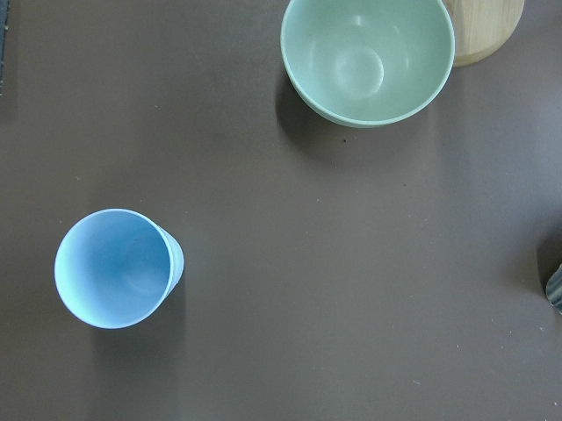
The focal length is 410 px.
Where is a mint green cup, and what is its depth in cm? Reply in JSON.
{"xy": [367, 61], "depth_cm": 35.8}
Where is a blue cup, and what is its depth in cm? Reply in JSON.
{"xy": [118, 263], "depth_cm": 34.2}
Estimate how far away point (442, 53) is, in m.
0.319
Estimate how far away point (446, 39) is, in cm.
31.6
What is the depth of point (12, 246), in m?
0.345
